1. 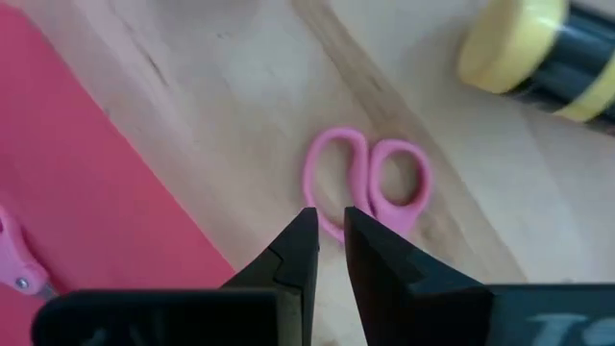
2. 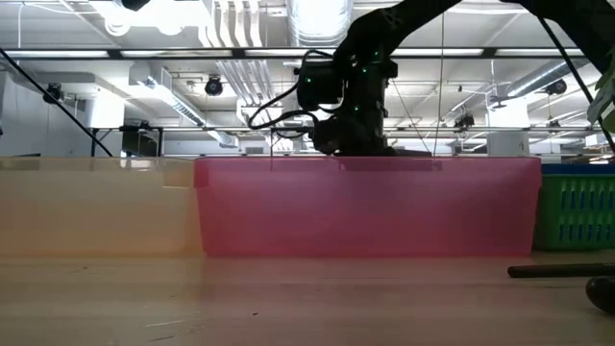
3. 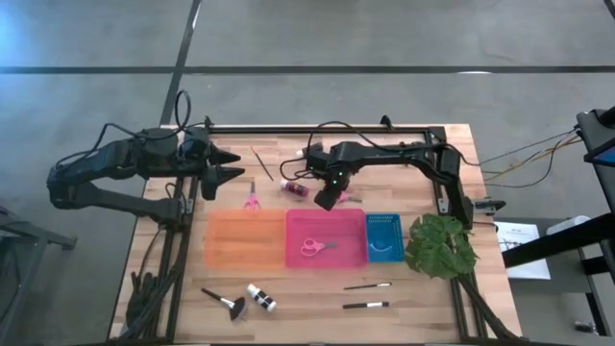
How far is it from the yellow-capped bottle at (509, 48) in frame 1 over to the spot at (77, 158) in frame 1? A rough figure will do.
approx. 7 inches

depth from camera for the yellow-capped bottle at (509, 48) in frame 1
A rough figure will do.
approx. 4 inches

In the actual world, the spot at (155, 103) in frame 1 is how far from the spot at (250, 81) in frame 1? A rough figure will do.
approx. 2 inches

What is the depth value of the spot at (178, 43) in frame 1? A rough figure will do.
approx. 5 inches

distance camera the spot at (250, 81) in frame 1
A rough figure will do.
approx. 5 inches

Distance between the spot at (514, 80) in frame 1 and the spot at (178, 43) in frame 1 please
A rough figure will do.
approx. 5 inches

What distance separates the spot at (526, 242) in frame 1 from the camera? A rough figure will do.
approx. 6 inches

